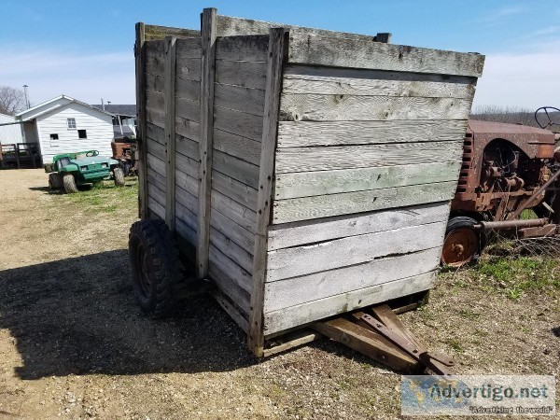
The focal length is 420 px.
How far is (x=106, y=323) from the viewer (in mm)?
4543

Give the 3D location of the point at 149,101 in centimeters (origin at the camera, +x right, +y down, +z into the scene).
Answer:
(-154, -128, 495)

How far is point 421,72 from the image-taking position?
3.47 metres

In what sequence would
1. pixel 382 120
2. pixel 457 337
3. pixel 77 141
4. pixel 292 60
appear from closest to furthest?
pixel 292 60, pixel 382 120, pixel 457 337, pixel 77 141

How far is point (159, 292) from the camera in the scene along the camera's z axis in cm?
415

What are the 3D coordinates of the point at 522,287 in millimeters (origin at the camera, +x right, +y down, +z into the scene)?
(3123, 993, 5406)

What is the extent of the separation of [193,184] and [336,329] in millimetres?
1965

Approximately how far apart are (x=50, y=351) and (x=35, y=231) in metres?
5.55

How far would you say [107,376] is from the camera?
3648 mm

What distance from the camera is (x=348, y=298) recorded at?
12.9 ft

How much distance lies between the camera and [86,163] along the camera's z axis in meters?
14.5

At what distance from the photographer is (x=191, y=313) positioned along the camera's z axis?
464cm

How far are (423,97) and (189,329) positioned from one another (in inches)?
125

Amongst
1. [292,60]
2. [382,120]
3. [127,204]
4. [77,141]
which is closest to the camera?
[292,60]

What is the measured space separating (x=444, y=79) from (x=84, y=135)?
2526 centimetres

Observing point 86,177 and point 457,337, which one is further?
point 86,177

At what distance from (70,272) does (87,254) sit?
852mm

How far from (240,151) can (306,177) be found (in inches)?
23.9

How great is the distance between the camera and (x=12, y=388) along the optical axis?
3.50 m

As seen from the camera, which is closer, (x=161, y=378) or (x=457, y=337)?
(x=161, y=378)

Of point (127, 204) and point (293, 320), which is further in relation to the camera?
point (127, 204)

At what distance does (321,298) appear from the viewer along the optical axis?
3740mm

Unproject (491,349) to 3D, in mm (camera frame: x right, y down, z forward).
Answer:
(2060, 1360, 4086)
